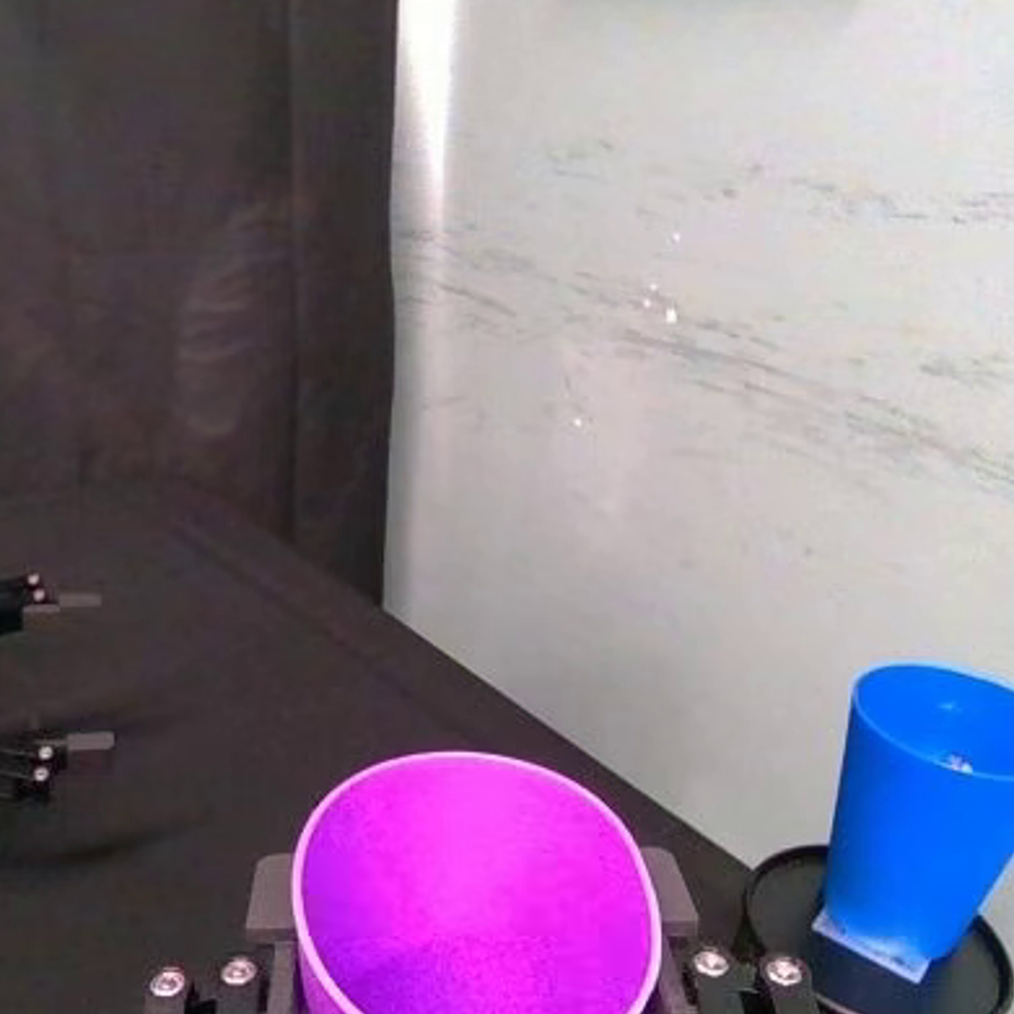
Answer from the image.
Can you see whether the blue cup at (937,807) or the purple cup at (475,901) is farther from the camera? The blue cup.
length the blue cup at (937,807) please Approximately 97 millimeters.
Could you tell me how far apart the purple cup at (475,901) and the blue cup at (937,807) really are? Approximately 196 millimeters.
